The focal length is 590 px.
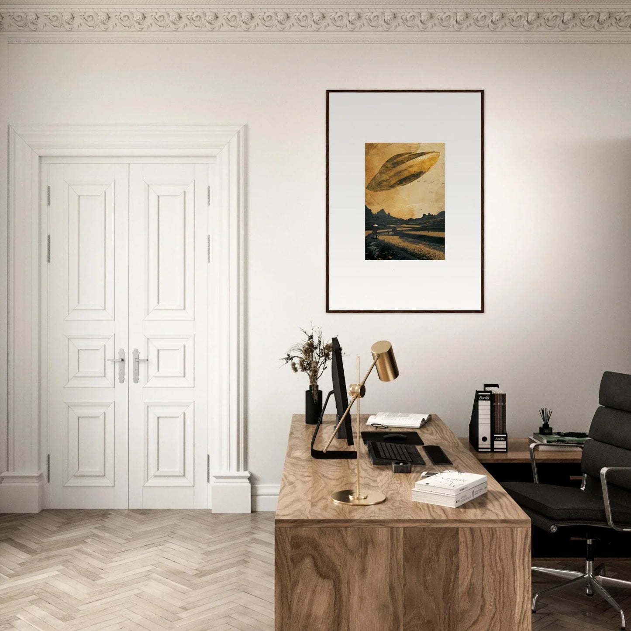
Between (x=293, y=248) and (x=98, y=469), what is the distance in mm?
2030

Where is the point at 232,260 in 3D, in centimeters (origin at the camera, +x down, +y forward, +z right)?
(-37, 399, -55)

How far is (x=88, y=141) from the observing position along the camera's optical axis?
3980mm

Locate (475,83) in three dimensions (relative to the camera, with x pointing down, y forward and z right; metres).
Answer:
(-1.57, 4.00, 1.08)

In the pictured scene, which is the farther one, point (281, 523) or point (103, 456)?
point (103, 456)

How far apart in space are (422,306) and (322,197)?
1006 millimetres

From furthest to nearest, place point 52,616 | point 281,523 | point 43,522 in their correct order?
point 43,522
point 52,616
point 281,523

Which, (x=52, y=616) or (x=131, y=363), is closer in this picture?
(x=52, y=616)

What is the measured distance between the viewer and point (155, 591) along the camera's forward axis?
292 cm

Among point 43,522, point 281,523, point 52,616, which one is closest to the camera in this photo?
point 281,523

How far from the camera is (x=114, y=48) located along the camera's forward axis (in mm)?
3982

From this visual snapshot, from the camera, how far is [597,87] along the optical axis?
3.99 metres

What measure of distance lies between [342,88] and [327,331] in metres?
1.64

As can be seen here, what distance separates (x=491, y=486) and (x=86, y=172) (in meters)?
3.32

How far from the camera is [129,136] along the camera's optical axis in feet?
13.0

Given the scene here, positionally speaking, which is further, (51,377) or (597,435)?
(51,377)

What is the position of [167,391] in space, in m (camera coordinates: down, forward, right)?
(0.52, 4.11, -1.03)

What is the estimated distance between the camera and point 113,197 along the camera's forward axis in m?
4.07

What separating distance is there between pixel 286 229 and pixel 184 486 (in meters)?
1.90

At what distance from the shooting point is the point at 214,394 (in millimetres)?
4078

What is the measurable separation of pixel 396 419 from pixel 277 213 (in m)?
1.62

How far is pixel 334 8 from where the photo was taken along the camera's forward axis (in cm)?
394

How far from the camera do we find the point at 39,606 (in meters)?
2.79
